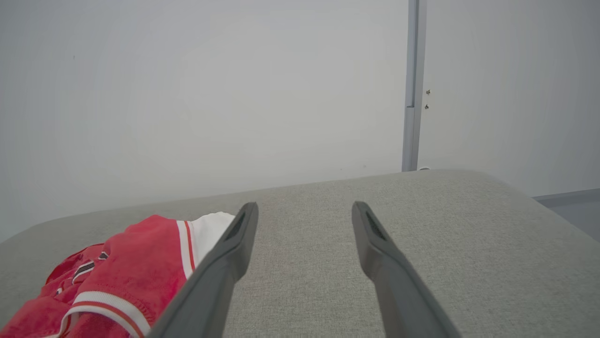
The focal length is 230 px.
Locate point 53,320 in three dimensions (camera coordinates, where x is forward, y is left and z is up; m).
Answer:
(0.197, 0.222, -0.139)

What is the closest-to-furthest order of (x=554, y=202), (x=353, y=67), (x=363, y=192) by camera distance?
(x=363, y=192)
(x=353, y=67)
(x=554, y=202)

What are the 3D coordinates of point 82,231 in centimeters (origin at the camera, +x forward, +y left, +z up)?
(44.7, 42.7, -12.6)

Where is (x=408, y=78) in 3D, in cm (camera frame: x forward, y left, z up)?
(61.5, -29.2, 23.7)

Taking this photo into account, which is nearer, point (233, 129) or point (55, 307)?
point (55, 307)

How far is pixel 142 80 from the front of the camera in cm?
54.8

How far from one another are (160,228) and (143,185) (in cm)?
44.9

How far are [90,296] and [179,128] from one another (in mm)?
474

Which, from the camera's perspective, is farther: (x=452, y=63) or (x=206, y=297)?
(x=452, y=63)

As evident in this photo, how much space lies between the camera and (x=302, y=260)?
284 mm

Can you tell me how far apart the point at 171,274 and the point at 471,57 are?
0.807m

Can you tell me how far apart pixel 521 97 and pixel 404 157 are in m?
0.376

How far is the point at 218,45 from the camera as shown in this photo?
0.529 metres

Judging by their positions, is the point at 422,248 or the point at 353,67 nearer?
the point at 422,248

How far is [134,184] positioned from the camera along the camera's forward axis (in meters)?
0.643

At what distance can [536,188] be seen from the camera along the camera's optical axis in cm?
75.1

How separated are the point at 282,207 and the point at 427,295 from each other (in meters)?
0.345

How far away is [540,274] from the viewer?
0.744ft

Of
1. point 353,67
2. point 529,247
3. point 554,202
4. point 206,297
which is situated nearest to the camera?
point 206,297

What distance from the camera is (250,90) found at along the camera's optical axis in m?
0.568

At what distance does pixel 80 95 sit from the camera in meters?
0.552

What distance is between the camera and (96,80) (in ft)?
1.780

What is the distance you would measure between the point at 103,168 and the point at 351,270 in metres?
0.702
